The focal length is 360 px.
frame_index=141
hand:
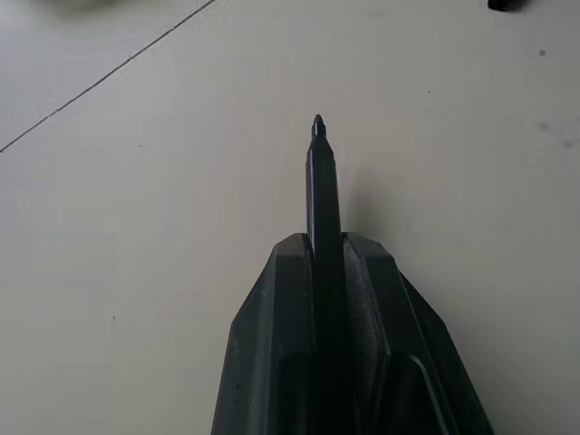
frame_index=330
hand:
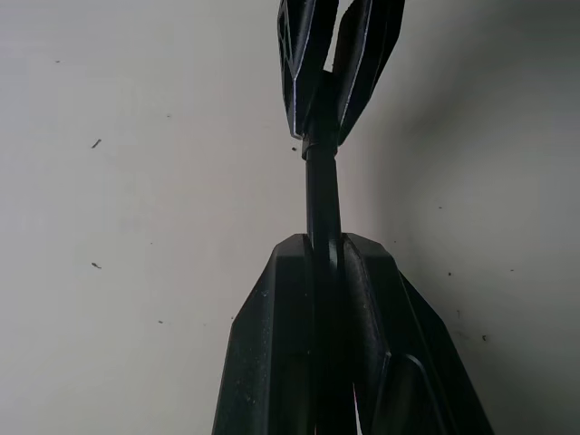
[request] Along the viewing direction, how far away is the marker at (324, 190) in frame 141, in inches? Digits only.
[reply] 3.9
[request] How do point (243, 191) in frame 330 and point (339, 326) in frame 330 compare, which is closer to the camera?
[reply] point (339, 326) in frame 330
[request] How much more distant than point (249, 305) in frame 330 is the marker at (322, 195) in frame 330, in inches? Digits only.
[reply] 1.2
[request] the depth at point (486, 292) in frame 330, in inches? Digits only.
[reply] 4.5
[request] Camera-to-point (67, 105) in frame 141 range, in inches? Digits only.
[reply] 6.5
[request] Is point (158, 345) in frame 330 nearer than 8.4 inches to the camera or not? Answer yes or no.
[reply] Yes
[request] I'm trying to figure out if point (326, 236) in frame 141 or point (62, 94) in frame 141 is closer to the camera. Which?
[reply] point (326, 236) in frame 141
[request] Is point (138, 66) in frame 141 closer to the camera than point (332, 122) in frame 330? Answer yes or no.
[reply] No
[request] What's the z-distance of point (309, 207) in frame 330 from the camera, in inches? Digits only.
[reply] 3.9
